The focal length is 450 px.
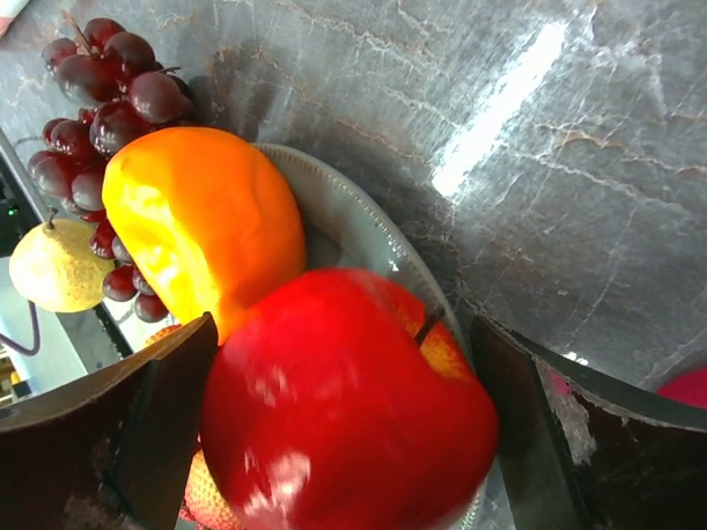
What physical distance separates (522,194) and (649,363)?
0.06 metres

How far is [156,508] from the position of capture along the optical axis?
0.10 metres

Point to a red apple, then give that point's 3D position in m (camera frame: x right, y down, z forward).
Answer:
(346, 416), at (-0.001, 0.032, 0.096)

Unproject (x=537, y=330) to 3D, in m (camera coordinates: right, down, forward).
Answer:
(0.061, 0.022, 0.151)

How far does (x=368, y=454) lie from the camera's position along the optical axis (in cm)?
9.5

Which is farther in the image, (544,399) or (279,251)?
(279,251)

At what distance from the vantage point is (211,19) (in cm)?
21.7

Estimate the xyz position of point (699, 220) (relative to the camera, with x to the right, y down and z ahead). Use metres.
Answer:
(0.088, -0.011, 0.114)

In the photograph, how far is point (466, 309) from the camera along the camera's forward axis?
6.56 inches

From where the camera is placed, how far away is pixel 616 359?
13.6 centimetres

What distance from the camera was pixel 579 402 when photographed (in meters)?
0.08

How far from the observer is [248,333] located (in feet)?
0.38

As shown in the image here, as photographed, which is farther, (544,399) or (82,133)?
(82,133)

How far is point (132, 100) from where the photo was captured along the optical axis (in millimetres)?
182

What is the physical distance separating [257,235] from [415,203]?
59 millimetres

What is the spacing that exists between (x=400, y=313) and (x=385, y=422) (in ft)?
0.12

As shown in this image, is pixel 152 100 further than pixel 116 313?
No

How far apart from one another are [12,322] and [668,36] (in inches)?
38.92
